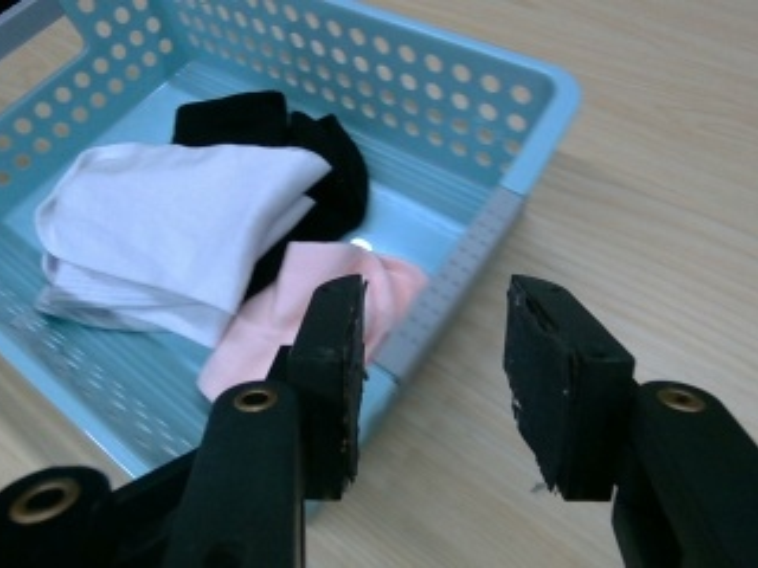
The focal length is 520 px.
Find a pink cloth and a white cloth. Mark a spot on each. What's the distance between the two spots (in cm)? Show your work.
Pink cloth: pixel (264, 327), depth ≈ 23.7 cm
White cloth: pixel (162, 218), depth ≈ 25.9 cm
Difference in the image plane ≈ 7.8 cm
Depth difference = 25.9 - 23.7 = 2.2 cm
Distance = √(difference in the image plane² + depth difference²) = √(7.8² + 2.2²) = 8.1 cm
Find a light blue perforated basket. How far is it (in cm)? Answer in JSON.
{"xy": [455, 110], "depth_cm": 25.2}
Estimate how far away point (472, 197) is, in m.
0.279
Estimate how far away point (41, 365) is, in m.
0.171
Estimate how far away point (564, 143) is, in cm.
29.7
